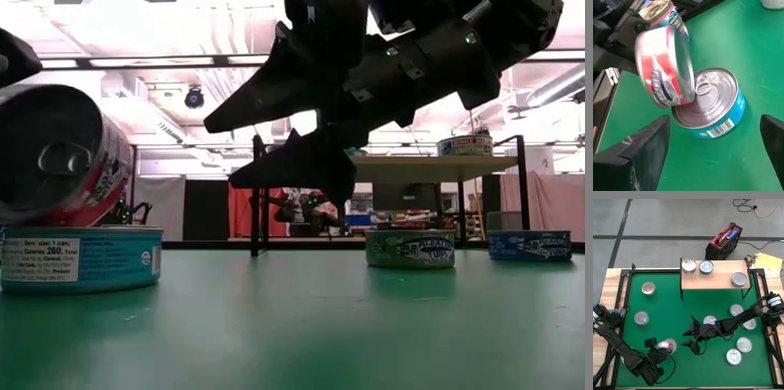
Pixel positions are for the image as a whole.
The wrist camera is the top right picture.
<question>Give the distance from the end effector fingertips to the silver lid at (714, 108). (Unit: mm)</question>
<answer>72 mm.</answer>
